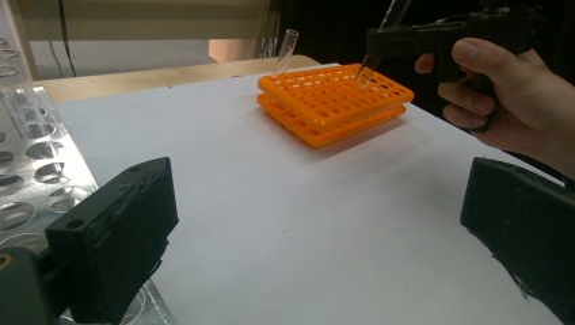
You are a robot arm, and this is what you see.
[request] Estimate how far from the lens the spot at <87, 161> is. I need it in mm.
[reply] 275mm
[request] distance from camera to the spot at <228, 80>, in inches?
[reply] 18.9in
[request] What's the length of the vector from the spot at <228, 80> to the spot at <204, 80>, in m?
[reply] 0.054m
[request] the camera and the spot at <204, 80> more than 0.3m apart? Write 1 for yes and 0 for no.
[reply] 1
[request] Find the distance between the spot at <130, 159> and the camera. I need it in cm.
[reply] 29.1cm
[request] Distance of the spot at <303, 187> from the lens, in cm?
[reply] 31.6cm
